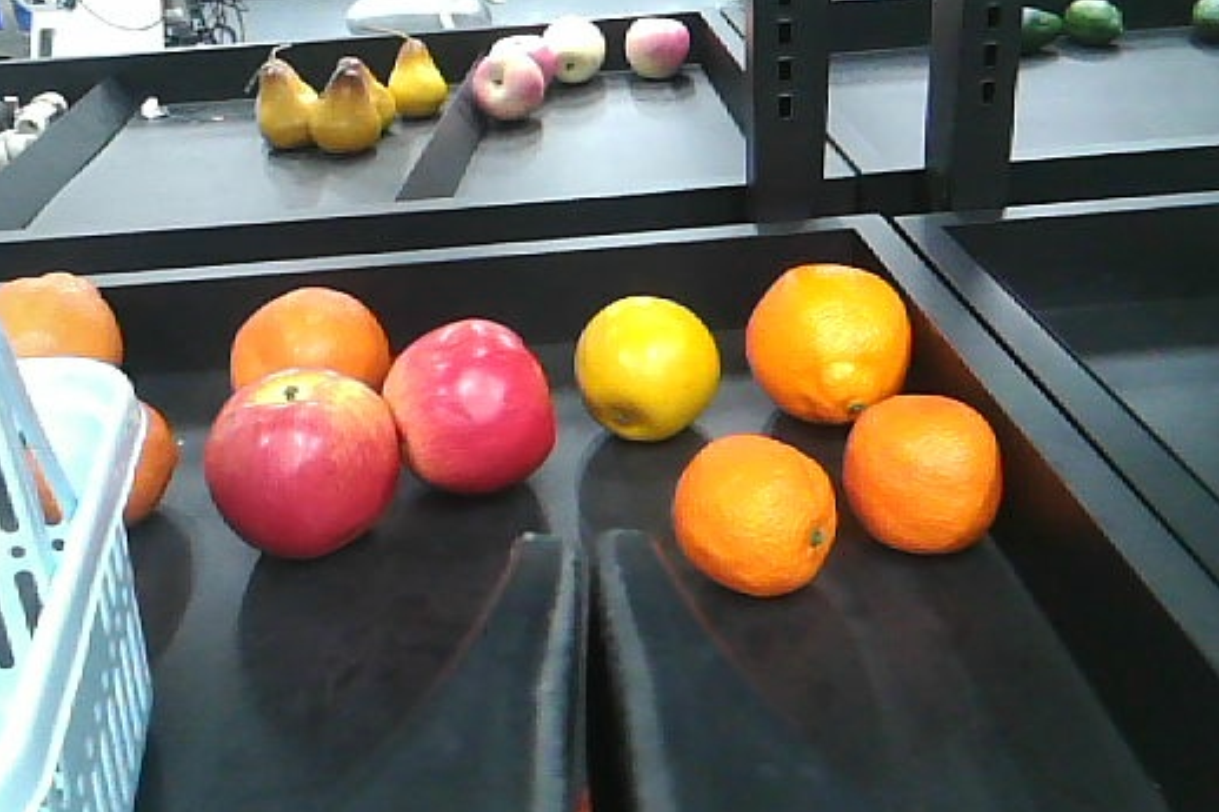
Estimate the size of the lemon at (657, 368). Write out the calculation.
Real span: about 8.4 cm
Endpoints: (575, 368), (718, 368)
Span in the image = 718 - 575 = 143 px
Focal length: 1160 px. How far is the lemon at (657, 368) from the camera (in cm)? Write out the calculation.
Distance from the camera = focal length * real span / span in the image = 1160 * 8.4 / 143 = 68.1 cm
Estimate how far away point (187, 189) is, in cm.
121.6
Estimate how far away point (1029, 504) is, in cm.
53.8
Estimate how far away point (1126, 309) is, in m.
0.806
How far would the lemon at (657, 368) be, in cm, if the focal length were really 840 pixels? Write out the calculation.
Distance from the camera = focal length * real span / span in the image = 840 * 8.4 / 143 = 49.3 cm
